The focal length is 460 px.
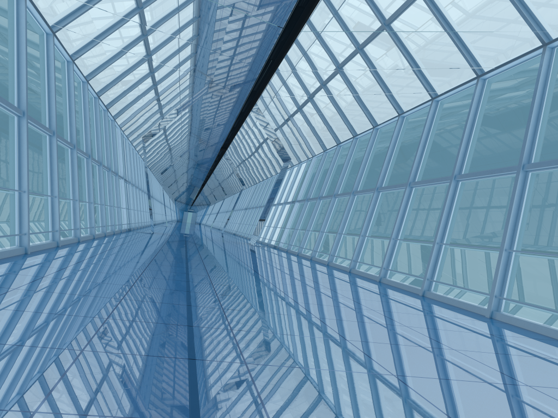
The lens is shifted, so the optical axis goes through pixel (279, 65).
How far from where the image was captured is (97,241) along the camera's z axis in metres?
12.1

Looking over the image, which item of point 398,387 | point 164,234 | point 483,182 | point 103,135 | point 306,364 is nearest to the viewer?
point 398,387

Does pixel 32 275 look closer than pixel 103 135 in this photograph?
Yes

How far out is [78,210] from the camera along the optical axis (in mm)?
11351

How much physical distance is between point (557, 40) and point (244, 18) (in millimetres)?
5465

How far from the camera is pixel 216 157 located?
71.0 feet

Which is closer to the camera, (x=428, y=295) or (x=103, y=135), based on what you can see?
(x=428, y=295)

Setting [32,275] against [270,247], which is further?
[270,247]

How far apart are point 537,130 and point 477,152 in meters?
34.4

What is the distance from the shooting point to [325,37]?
6.99m

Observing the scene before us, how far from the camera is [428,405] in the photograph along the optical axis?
2592mm

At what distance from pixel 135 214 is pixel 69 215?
10.2 feet

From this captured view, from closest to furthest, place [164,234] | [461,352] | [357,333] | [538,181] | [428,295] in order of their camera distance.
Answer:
[461,352]
[357,333]
[428,295]
[164,234]
[538,181]

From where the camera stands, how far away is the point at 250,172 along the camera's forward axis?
96.9 feet

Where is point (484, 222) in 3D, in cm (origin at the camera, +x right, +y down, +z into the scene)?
(1614, 1236, 3629)

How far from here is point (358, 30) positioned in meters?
6.81

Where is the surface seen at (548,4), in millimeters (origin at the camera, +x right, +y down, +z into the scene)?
(3756, -848, 6431)

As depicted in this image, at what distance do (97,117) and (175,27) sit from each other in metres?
9.57

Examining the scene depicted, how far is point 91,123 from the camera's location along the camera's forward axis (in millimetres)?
27458

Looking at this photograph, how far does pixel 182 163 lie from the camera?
2723cm

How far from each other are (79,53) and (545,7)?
10088 mm

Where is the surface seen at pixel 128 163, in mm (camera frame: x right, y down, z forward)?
(-7114, 4631, 21863)

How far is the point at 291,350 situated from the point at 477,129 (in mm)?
40858
